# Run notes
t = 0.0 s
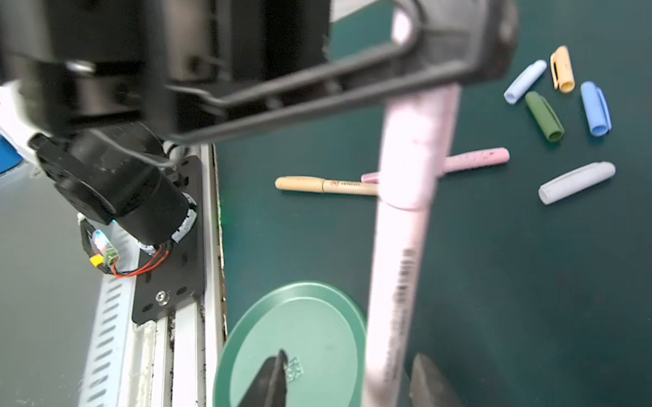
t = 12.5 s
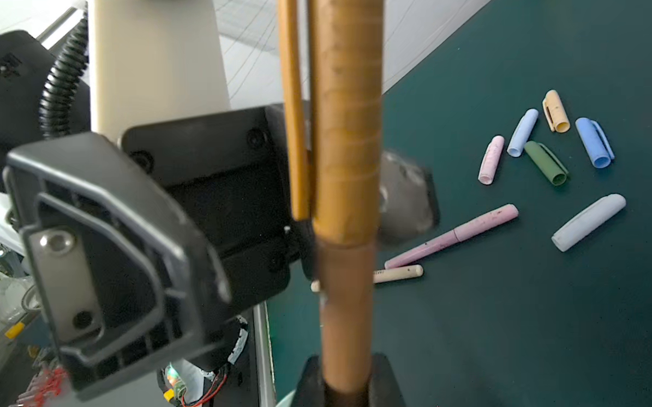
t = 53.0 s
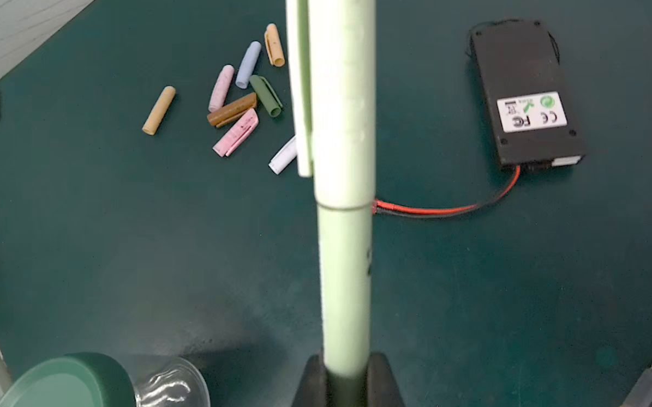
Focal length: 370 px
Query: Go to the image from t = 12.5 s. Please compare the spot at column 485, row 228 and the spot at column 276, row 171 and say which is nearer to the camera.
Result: The spot at column 276, row 171.
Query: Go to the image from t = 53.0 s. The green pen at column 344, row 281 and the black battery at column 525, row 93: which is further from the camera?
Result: The black battery.
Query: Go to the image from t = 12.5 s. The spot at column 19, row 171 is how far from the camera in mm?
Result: 90 mm.
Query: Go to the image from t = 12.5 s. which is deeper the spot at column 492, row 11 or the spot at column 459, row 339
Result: The spot at column 492, row 11.
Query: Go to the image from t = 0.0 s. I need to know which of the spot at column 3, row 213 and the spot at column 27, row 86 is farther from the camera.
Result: The spot at column 3, row 213.
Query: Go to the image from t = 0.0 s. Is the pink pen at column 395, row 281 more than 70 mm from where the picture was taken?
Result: Yes.
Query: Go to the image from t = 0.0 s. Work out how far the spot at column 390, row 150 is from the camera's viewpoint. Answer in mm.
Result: 82 mm.
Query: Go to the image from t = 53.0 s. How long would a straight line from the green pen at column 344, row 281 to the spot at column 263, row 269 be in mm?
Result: 267 mm.
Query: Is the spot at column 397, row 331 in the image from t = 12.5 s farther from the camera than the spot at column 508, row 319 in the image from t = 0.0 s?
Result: Yes.
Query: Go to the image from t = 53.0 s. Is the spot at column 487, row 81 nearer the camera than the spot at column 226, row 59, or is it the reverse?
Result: The spot at column 487, row 81.
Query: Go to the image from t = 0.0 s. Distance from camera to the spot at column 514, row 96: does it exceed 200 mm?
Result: Yes.
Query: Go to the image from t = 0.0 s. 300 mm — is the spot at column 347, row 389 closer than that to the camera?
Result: Yes.
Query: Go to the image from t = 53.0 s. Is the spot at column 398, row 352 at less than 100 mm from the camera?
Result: No.
